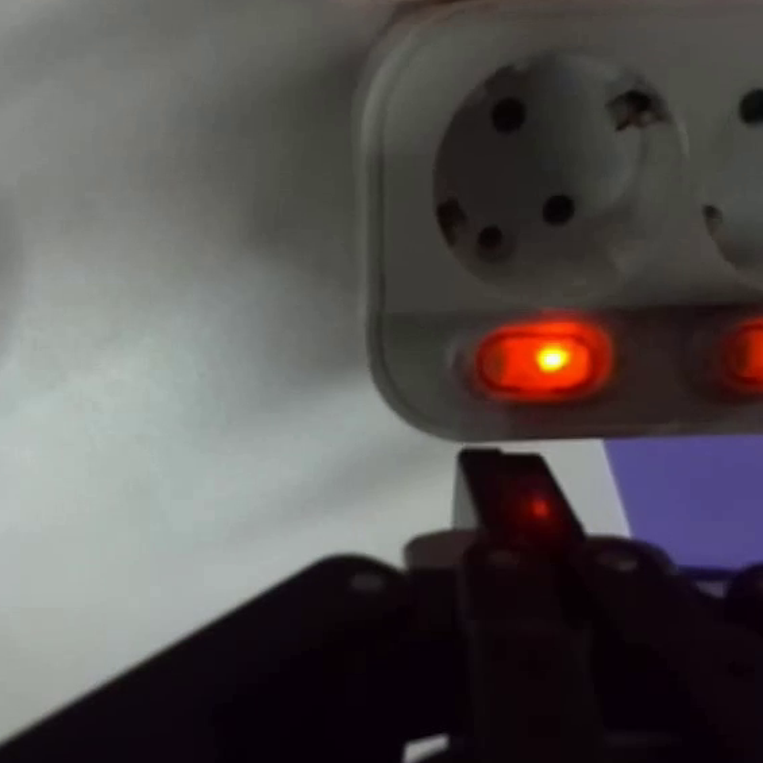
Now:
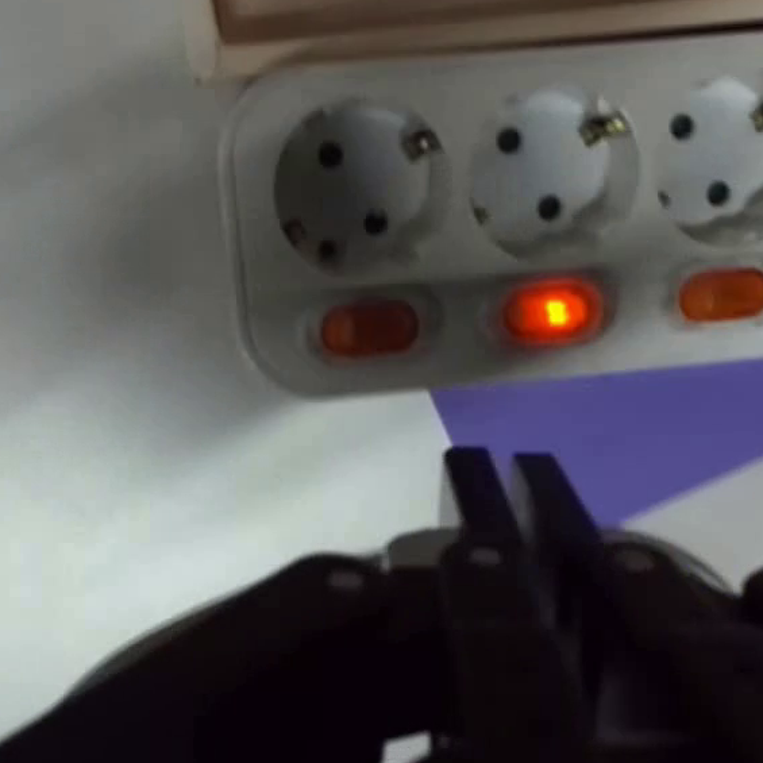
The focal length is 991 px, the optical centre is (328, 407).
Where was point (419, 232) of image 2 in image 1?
[619, 231]
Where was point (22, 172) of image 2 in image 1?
[98, 78]
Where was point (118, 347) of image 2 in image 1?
[204, 309]
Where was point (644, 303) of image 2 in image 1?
out of view
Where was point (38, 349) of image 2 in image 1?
[106, 302]
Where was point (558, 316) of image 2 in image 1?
out of view
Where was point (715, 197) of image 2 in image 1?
out of view
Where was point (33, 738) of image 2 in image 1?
on the gripper
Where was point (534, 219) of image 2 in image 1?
out of view
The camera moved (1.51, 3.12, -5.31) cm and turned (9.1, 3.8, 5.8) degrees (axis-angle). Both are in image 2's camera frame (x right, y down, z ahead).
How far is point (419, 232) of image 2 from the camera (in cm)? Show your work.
Match in image 1: (619, 231)
Lens distortion: small
Without the rotation = (619, 231) rotated by (-9.1, -3.8, -5.8) degrees = (534, 367)
Parallax in y = 367 − 232 = 135 px
Pixels from centre = 367 − 407 = -40 px
Depth = (focal length × move down − pixels from centre × move ahead) ÷ parallax = (991 × 3.12 − (-40) × (-5.31)) ÷ 135 = (3091.92 − 212.4) ÷ 135 = 2879.52 ÷ 135 = 21.3 cm
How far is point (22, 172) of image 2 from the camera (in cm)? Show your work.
Match in image 1: (98, 78)
Lens distortion: small
Without the rotation = (98, 78) rotated by (-9.1, -3.8, -5.8) degrees = (14, 268)
Parallax in y = 268 − 172 = 96 px
Pixels from centre = 268 − 407 = -139 px
Depth = (focal length × move down − pixels from centre × move ahead) ÷ parallax = (991 × 3.12 − (-139) × (-5.31)) ÷ 96 = (3091.92 − 738.09) ÷ 96 = 2353.83 ÷ 96 = 24.5 cm
